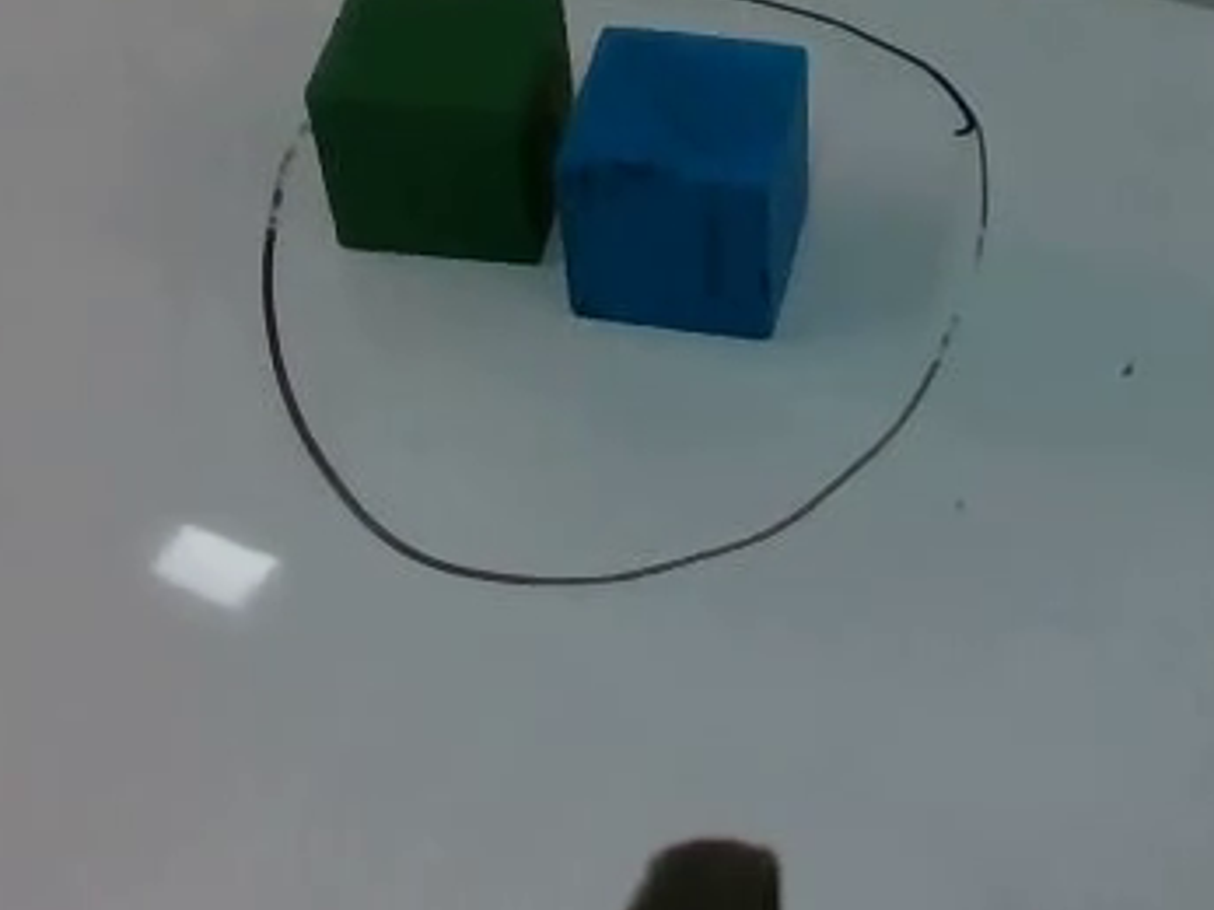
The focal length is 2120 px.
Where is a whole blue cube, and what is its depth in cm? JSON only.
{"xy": [687, 124], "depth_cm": 47.4}
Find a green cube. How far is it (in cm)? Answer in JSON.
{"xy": [439, 82], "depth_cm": 48.2}
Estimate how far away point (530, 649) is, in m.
0.443
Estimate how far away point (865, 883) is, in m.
0.408
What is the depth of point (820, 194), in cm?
53.6
